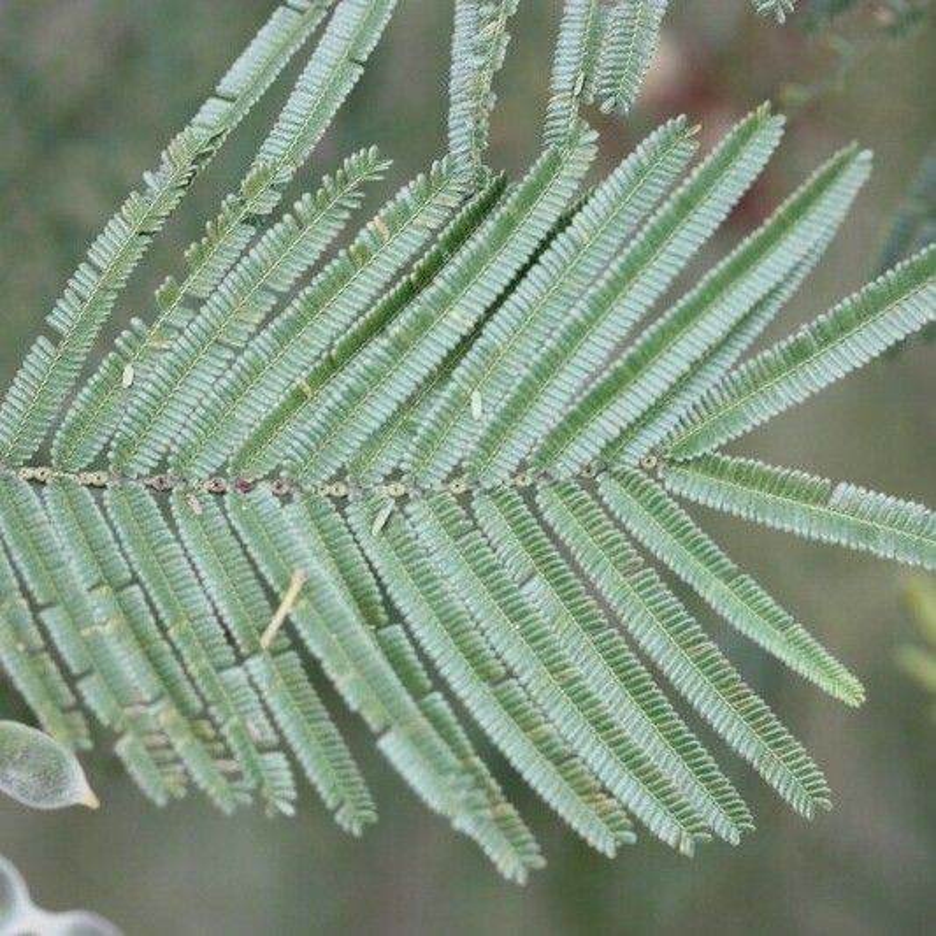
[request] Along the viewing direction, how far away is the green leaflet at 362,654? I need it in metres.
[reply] 0.151
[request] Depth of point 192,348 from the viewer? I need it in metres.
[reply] 0.157
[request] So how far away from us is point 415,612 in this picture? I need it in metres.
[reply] 0.153
